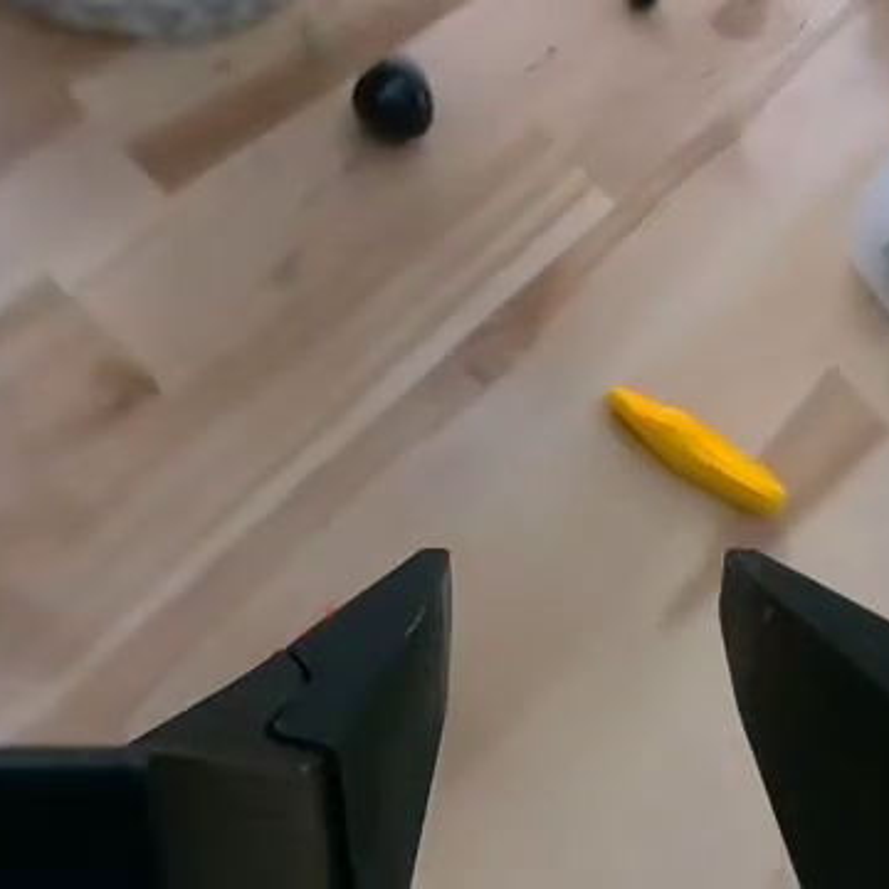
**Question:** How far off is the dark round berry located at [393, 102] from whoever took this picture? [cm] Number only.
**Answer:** 24.2

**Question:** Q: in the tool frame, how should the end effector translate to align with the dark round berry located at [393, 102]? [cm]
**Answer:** 5.2 to the left, 7.2 up

